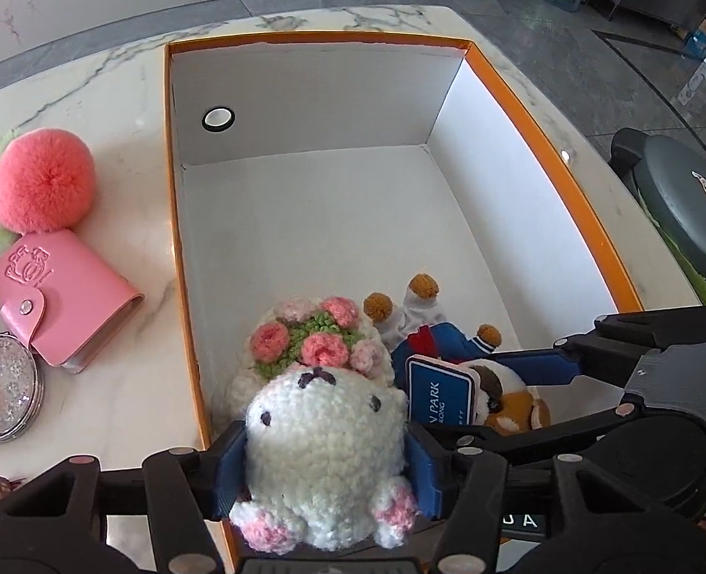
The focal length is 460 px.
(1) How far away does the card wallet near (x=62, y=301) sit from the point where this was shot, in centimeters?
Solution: Approximately 24.4cm.
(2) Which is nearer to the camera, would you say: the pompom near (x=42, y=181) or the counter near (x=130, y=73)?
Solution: The pompom is nearer.
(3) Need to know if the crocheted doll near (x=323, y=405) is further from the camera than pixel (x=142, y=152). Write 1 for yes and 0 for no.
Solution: 0
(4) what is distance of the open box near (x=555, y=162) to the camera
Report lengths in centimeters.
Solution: Roughly 25.1cm from the viewpoint.
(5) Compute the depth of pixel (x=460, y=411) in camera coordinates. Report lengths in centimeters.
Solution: Pixel (x=460, y=411) sits about 19.7cm away.
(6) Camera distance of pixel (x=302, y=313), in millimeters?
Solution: Approximately 185mm.
